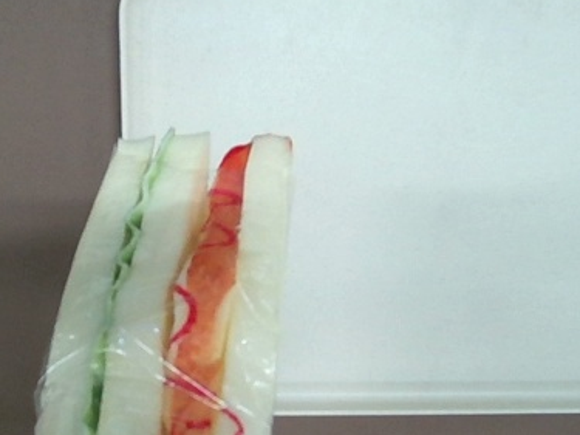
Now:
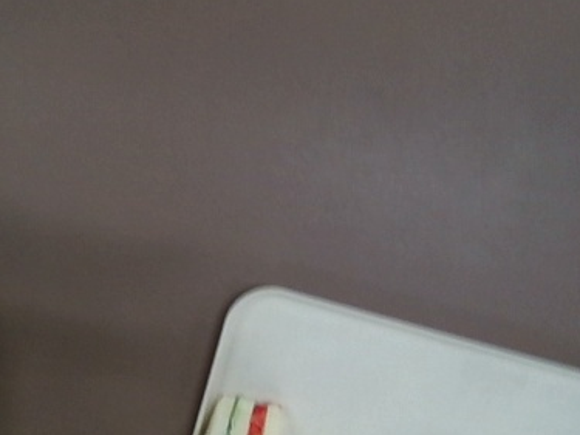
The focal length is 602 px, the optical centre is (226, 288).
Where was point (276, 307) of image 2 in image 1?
out of view
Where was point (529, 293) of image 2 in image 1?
out of view
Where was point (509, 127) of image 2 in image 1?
out of view
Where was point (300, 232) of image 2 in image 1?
out of view
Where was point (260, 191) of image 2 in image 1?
out of view
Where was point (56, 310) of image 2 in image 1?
out of view
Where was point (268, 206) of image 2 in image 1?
out of view
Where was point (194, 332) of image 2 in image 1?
[86, 50]
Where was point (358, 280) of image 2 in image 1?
out of view
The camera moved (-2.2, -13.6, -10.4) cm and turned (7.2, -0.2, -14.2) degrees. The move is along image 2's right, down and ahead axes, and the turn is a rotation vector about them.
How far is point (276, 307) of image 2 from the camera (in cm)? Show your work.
Same point in image 1: out of view, so can't triangulate
Estimated depth ≈ 44.0 cm
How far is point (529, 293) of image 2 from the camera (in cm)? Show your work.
Same point in image 1: out of view, so can't triangulate
Estimated depth ≈ 43.5 cm
